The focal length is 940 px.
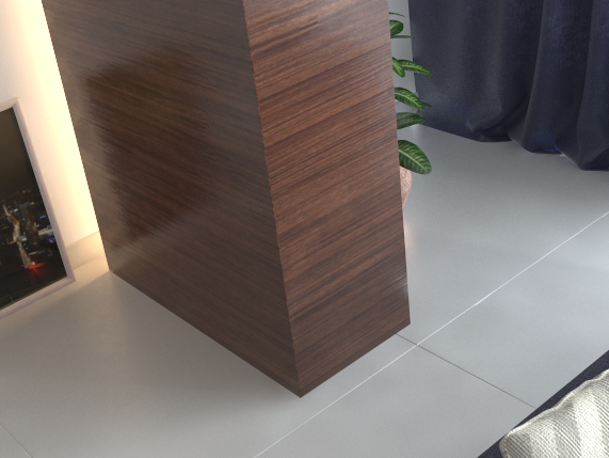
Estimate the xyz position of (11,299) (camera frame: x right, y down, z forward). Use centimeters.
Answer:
(-101, 24, 320)

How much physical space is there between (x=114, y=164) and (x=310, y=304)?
2.76 feet

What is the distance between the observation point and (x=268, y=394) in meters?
2.70

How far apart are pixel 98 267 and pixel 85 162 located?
455 millimetres

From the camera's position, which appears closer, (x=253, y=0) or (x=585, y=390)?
(x=585, y=390)

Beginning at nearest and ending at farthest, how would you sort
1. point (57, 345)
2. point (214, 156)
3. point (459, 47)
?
point (214, 156), point (57, 345), point (459, 47)

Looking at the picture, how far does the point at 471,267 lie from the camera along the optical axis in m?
3.15

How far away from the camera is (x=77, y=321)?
312 cm

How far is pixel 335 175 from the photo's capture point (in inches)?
97.7

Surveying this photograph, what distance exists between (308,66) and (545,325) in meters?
1.12

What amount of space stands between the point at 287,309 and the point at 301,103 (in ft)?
1.84

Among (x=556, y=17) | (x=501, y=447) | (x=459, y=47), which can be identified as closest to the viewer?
(x=501, y=447)

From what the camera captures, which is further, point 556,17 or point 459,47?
point 459,47

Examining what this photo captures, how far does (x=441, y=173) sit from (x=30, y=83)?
1.61 metres

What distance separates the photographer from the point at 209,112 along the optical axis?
2399mm

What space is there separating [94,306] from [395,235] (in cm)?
111

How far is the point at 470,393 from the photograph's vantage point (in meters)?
2.62

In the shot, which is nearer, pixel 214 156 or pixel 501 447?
pixel 501 447

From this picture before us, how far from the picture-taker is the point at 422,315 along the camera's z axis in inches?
116

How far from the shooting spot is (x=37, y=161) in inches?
124

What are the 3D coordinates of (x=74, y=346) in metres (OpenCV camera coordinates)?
(-0.74, 0.38, 3.00)

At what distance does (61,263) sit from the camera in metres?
3.30

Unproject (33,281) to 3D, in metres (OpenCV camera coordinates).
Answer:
(-0.95, 0.18, 3.24)
